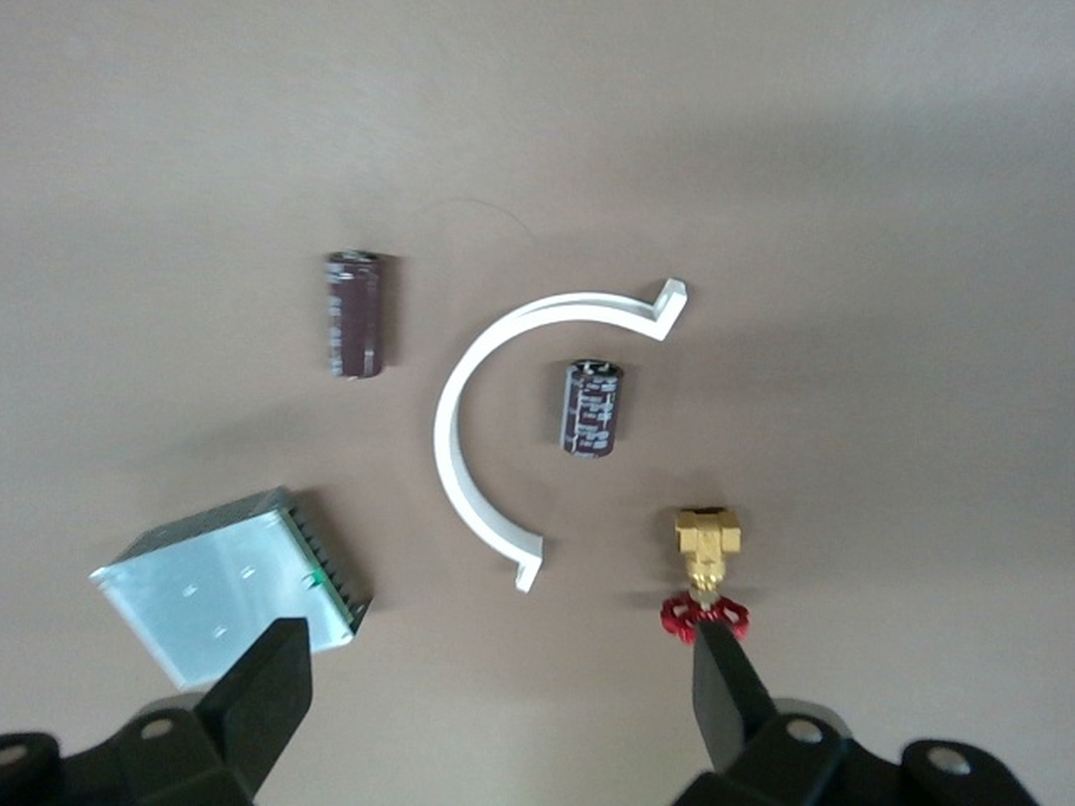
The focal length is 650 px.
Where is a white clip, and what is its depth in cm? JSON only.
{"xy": [450, 437], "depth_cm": 36.5}
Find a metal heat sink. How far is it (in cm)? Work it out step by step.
Position in the image: (227, 580)
Endpoints: (130, 626), (329, 559)
Size in the image = sqrt((329 - 130)^2 + (626 - 559)^2) = 210 px
True size: about 13.4 cm
Depth = focal length * true size / size in the image = 650 * 13.4 / 210 = 41.5 cm
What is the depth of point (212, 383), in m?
0.38
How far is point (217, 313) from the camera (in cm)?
36.0
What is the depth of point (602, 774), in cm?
48.1
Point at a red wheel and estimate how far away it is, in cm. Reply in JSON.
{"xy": [681, 617], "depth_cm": 38.5}
